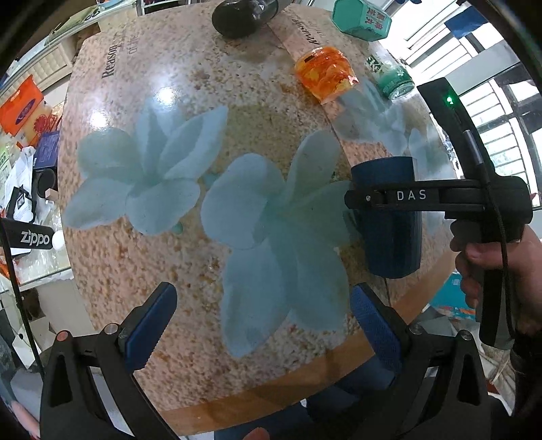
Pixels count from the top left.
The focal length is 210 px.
depth from camera for the cup located at column 389, row 237
In cm, please. Just the number. 16.6
depth from camera for the table located at column 236, row 118
In cm, please. Just the number. 19.2
depth from camera for the green bottle located at column 393, row 79
In cm, please. Just the number. 21.7
depth from camera for the orange jar located at column 323, row 72
In cm, please. Just the number. 17.1
depth from camera for point column 189, row 168
In cm, please. Just the number. 17.6
depth from camera for point column 424, row 219
In cm, please. Just the number. 25.4
